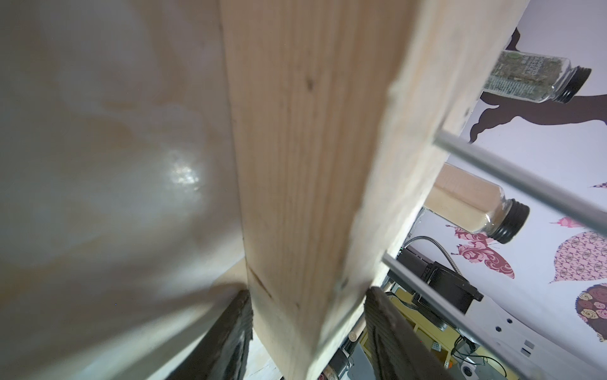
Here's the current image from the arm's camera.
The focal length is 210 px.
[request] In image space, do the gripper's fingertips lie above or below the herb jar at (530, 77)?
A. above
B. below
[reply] B
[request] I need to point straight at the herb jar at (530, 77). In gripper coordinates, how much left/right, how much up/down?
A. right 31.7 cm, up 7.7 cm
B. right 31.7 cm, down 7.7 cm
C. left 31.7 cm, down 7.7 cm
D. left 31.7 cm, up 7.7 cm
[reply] A
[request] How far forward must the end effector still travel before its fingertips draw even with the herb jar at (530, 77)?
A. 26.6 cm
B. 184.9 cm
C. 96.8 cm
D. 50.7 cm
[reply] A
